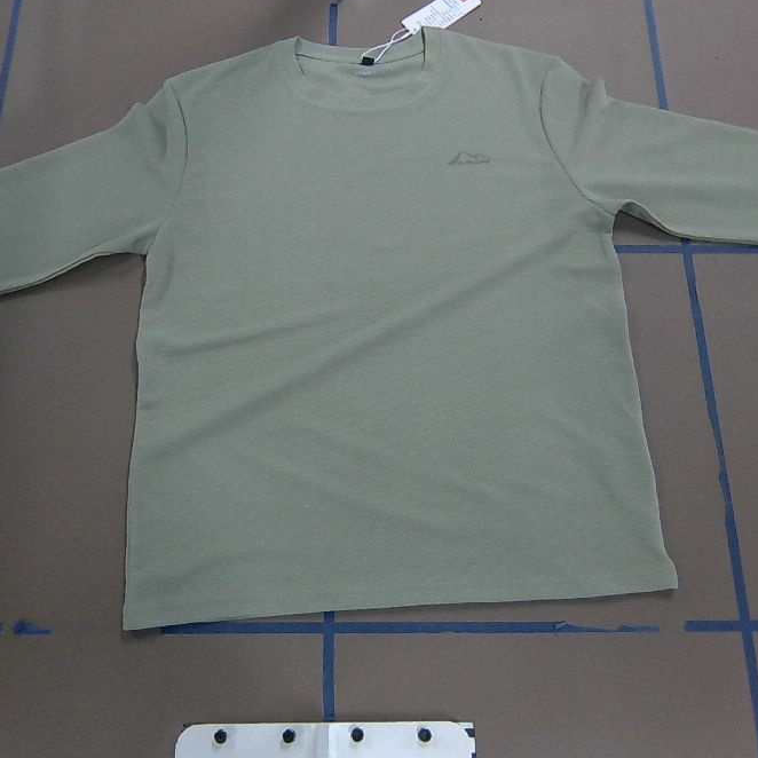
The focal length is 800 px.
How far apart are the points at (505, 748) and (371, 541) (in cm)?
21.7
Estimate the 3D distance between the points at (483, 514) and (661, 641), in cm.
20.0
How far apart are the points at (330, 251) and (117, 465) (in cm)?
32.2
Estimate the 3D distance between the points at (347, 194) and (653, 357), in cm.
38.2
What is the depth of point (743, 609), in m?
0.77
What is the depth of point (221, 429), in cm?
82.1
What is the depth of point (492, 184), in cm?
92.7
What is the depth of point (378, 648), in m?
0.75
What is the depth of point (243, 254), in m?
0.89
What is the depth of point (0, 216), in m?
0.90
